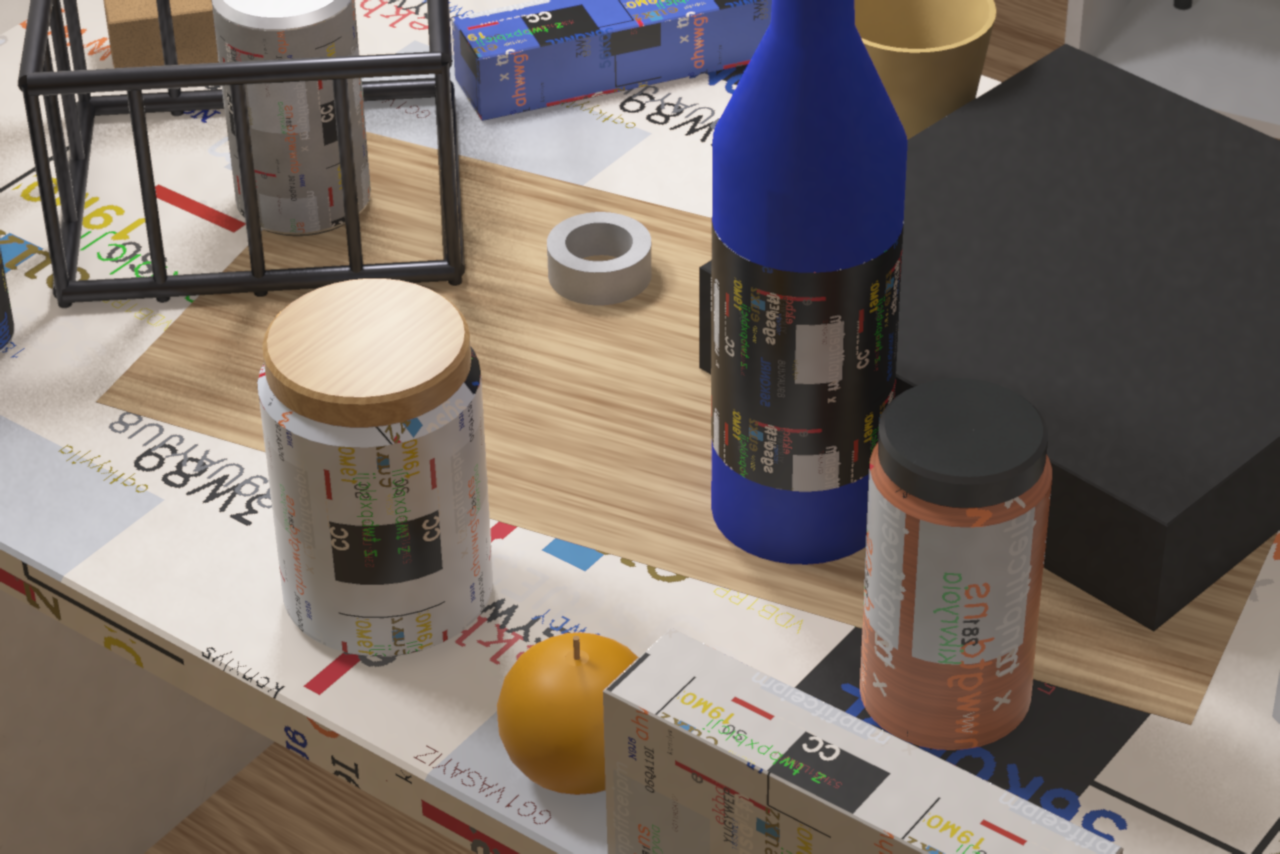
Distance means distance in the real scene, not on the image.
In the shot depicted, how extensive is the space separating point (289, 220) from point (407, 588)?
0.308 meters

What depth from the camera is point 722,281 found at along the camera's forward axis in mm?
1177

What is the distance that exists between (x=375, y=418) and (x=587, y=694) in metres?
0.132

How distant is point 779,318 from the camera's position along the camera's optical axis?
116.5 centimetres

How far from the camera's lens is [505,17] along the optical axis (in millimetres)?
1520

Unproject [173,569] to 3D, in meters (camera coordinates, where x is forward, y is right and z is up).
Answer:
(1.246, -0.195, -0.060)

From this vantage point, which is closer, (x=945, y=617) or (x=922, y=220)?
(x=945, y=617)

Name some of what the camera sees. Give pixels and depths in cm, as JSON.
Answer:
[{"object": "box", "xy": [596, 48], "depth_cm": 151.1}]

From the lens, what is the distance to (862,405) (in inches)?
47.19

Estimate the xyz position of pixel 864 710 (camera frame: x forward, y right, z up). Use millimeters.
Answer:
(1174, 89, -112)

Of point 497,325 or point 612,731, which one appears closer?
point 612,731

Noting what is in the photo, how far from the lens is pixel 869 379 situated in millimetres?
1193

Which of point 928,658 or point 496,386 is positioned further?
point 496,386

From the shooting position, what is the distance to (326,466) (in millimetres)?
1136

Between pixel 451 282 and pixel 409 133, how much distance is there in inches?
5.32

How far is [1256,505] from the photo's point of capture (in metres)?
1.225

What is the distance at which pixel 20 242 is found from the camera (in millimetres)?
1434

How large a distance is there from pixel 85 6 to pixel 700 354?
46.4 centimetres
